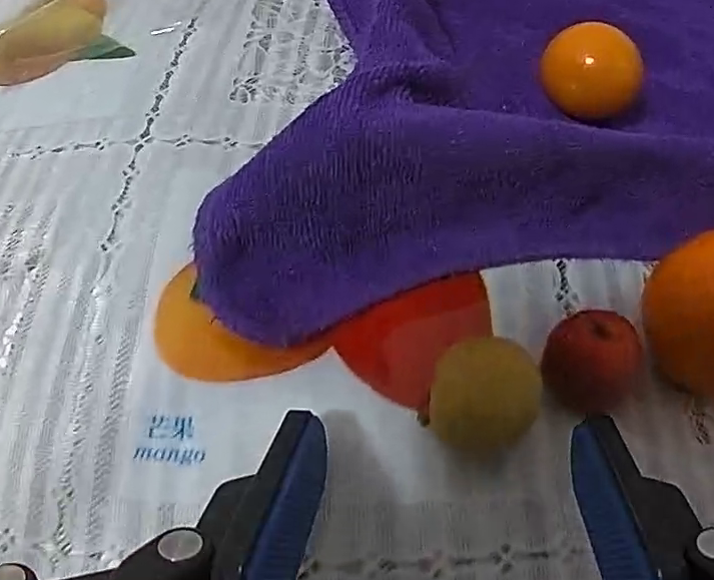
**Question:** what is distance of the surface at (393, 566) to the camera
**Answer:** The depth of the surface at (393, 566) is 115 millimetres.

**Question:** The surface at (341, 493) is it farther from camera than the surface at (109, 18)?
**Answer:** No.

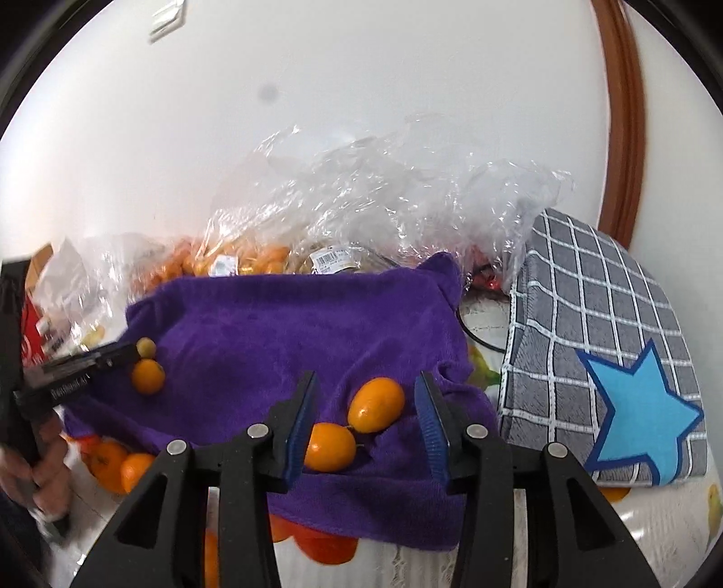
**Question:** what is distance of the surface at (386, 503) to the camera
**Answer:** The depth of the surface at (386, 503) is 111 millimetres.

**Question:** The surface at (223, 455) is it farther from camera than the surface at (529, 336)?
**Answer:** No.

